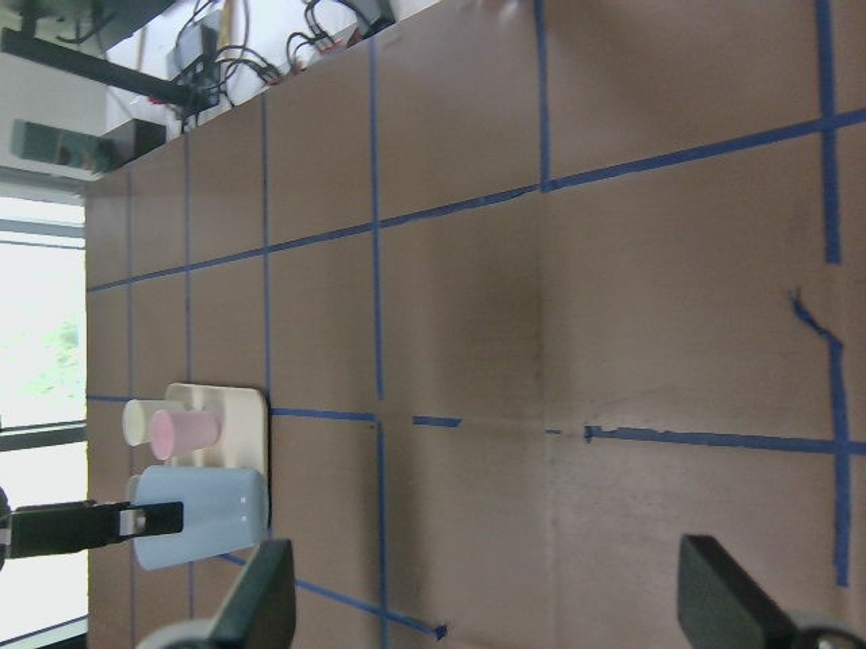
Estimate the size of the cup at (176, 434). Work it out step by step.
Actual size ≈ 10.3 cm
Edges: (150, 434), (218, 434)
Size in the image = 218 − 150 = 68 px
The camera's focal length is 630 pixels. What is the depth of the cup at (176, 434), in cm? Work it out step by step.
Distance = focal length × actual size / size in the image = 630 × 10.3 / 68 = 95.4 cm
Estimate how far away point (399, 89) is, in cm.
75.1
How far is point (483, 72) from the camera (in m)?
0.668
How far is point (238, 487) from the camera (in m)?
0.782
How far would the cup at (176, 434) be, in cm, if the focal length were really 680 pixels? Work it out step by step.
Distance = focal length × actual size / size in the image = 680 × 10.3 / 68 = 103.0 cm
